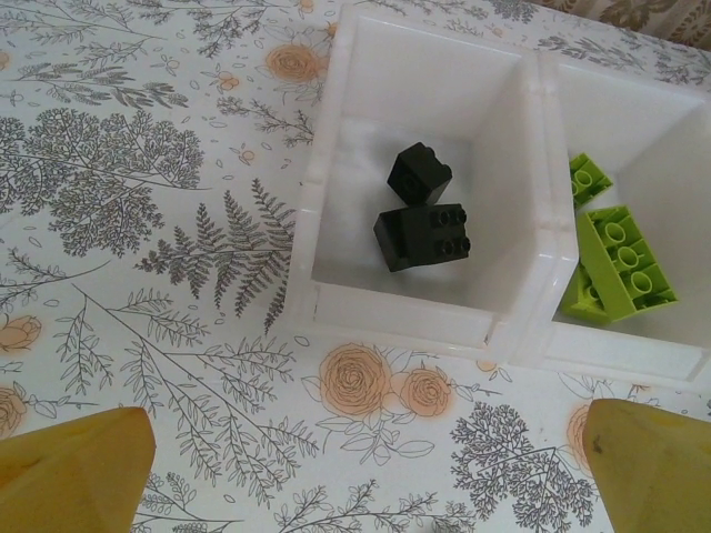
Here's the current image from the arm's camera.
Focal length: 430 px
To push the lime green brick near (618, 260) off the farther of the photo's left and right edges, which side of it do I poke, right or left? right
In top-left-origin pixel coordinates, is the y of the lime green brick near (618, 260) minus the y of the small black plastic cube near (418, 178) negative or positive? positive
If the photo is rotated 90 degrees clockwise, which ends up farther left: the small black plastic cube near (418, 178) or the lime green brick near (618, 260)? the lime green brick
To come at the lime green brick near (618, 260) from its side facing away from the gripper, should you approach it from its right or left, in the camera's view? right
